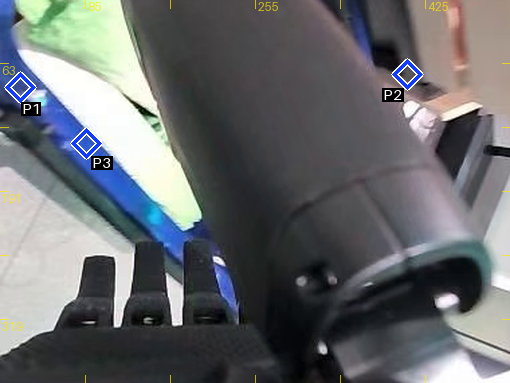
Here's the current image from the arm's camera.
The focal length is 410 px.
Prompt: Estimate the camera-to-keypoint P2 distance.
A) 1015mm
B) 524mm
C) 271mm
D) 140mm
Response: B) 524mm

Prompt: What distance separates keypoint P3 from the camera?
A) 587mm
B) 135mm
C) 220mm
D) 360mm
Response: C) 220mm

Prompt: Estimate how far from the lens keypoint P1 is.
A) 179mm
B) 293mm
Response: A) 179mm

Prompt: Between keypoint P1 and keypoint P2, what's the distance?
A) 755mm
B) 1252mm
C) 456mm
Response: C) 456mm

